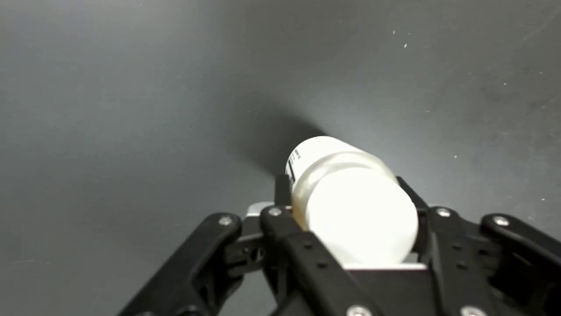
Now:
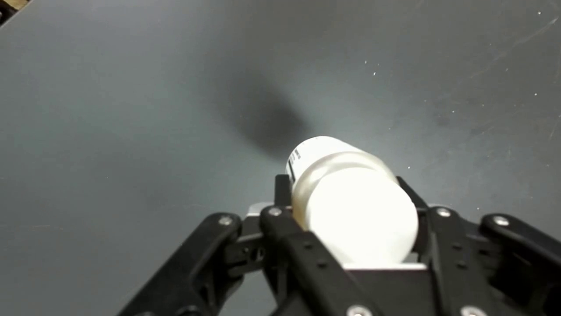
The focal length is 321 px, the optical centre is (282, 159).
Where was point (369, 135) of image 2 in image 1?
[398, 127]
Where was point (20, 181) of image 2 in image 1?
out of view
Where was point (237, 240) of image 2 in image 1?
on the gripper
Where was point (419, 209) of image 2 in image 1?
on the gripper
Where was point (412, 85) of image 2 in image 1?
[445, 58]
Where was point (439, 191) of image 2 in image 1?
[494, 186]
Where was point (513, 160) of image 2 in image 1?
out of view
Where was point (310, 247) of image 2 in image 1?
on the gripper
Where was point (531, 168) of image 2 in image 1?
out of view
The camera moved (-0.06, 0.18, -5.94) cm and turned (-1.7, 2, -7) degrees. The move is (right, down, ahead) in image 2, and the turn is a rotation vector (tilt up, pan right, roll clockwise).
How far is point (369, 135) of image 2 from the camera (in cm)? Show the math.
In image 1: (398, 127)
Lens distortion: small
Without the rotation = (398, 127) rotated by (1.7, -2, 7) degrees = (389, 131)
Parallax in x = 389 - 369 = 20 px
Pixels from centre = 389 - 282 = 107 px
Depth = (focal length * move right - pixels from centre * move ahead) / parallax = (321 * (-0.06) - 107 * (-5.94)) / 20 = (-19.26 - (-635.58)) / 20 = 616.32 / 20 = 30.8 cm
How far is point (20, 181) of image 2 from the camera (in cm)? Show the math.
In image 1: out of view, so can't triangulate
Depth: about 28.0 cm
